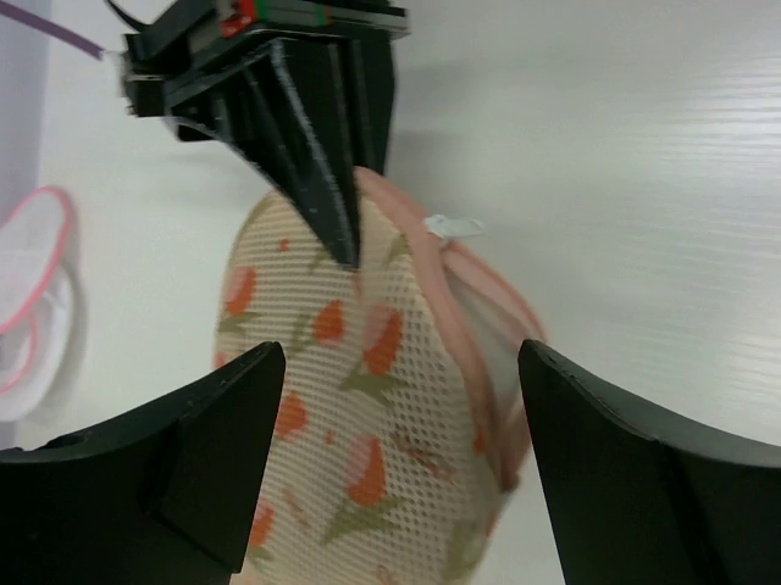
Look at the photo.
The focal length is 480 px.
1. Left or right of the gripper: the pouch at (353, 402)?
left
